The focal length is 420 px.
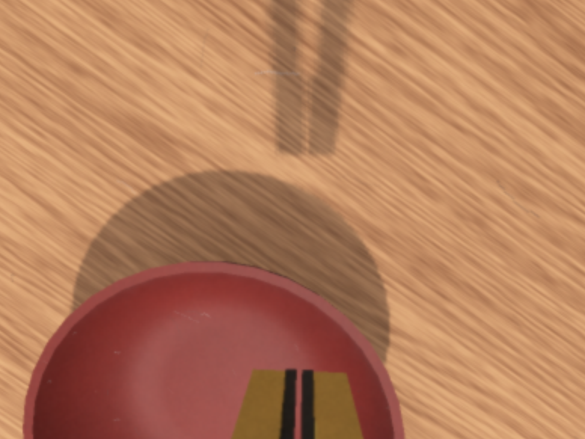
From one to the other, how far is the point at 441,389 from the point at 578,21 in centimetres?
13.4

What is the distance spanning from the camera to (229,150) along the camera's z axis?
0.14 metres

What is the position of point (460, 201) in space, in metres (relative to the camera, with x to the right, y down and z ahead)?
(0.057, -0.007, 0.144)

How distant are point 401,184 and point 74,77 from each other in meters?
0.12

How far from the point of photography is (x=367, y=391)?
0.464ft

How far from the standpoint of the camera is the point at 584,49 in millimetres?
132

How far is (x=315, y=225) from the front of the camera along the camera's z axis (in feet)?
0.48

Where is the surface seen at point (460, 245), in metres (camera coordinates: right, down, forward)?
(0.058, 0.008, 0.148)

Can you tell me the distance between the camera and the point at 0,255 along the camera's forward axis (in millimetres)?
154

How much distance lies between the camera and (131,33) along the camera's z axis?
13.4 centimetres

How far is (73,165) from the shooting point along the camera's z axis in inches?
5.72

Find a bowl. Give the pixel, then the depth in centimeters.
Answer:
[178, 394], 16.0 centimeters

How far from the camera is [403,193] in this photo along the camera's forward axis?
144mm
